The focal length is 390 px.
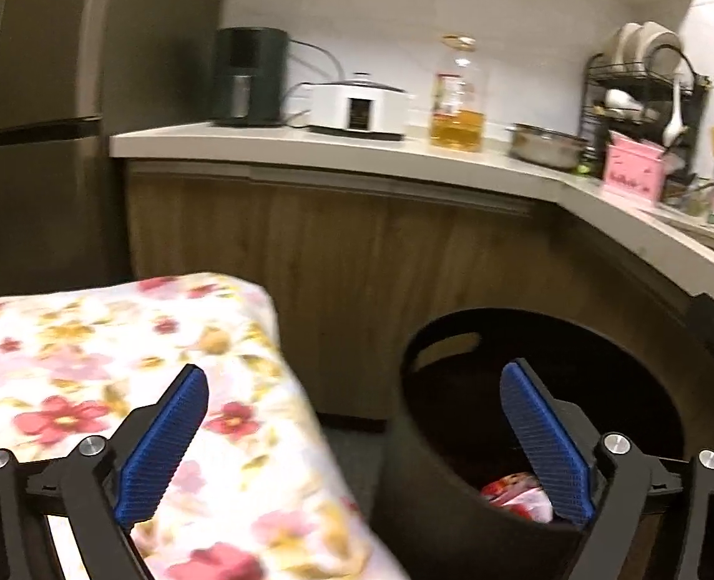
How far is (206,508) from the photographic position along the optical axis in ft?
0.661

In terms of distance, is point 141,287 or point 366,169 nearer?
point 141,287

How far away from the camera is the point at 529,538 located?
0.140 metres

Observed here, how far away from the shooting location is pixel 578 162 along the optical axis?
0.980 m

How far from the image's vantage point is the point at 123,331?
0.361 meters

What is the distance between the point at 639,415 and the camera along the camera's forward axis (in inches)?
9.54

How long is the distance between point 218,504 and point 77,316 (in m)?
0.307

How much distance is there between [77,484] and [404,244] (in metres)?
0.760

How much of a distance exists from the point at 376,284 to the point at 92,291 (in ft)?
1.870

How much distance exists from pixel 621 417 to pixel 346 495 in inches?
9.57

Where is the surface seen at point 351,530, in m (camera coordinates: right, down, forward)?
(-0.003, 0.152, 0.205)

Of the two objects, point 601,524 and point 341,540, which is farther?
point 341,540

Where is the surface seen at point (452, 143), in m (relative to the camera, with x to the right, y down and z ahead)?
(0.271, -0.412, 0.996)

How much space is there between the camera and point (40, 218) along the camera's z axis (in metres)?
0.656

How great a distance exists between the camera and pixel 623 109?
844 mm

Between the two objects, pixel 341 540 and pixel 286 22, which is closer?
pixel 341 540

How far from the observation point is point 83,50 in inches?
19.60
